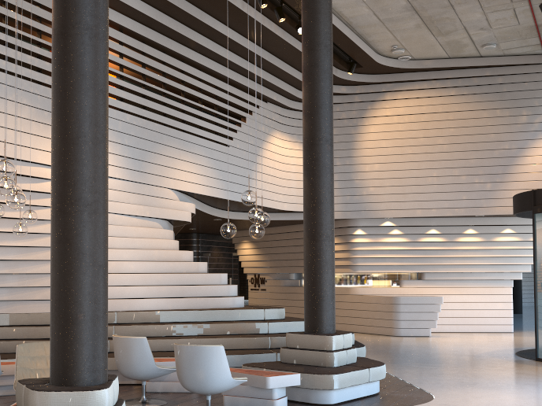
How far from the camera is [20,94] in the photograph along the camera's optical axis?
8678 mm

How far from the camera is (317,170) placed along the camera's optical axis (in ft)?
27.7

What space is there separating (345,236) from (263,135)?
338 centimetres

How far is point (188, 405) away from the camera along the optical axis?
737cm

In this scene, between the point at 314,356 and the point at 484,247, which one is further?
the point at 484,247

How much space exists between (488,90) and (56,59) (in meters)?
13.0

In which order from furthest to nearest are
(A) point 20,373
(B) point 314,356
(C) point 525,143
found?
1. (C) point 525,143
2. (B) point 314,356
3. (A) point 20,373

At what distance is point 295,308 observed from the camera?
18573 mm

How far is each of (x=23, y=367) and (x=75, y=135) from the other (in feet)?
9.90

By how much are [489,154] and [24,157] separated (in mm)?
10661

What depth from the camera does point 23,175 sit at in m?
8.76

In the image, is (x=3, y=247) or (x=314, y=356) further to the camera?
(x=3, y=247)

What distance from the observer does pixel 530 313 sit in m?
25.1

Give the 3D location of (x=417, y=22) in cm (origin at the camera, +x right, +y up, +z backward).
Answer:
(274, 338, -1355)

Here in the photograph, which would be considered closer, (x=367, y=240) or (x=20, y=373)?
(x=20, y=373)

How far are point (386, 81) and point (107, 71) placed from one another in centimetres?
1221

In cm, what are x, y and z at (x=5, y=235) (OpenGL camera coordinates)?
(-345, -42, -881)

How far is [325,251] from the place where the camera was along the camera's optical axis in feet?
27.4

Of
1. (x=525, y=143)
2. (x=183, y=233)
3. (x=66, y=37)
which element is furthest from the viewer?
(x=183, y=233)

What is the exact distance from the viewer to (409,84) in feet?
53.1

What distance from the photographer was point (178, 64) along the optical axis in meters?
12.3

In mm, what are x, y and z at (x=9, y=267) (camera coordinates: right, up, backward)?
(-3458, -846, -8942)

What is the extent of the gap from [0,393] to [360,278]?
10.9 metres
